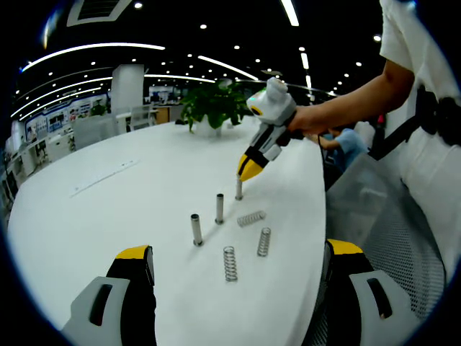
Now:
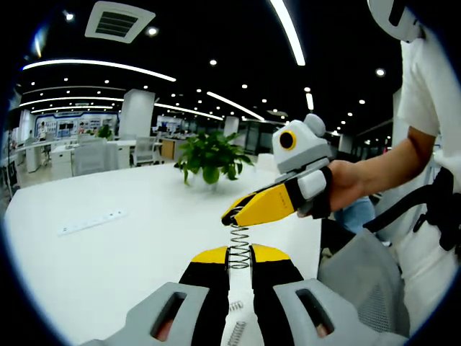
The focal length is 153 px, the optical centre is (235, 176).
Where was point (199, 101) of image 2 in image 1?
[191, 66]
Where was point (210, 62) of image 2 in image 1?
[200, 26]
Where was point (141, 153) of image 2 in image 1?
[137, 123]
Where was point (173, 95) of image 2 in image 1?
[163, 63]
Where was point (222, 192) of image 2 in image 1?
[226, 138]
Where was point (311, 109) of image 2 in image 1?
[306, 68]
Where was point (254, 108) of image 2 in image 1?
[248, 68]
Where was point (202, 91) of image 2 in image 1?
[193, 56]
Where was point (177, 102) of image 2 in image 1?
[168, 70]
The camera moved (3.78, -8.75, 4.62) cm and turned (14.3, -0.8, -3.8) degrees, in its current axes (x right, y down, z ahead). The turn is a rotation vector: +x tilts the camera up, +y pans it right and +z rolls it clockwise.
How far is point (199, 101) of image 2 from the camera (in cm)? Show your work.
In image 1: (191, 66)
Lens distortion: too large to triangulate
Estimated depth: about 567.6 cm
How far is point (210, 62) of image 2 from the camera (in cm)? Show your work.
In image 1: (200, 26)
Lens distortion: too large to triangulate
Estimated depth: about 286.1 cm
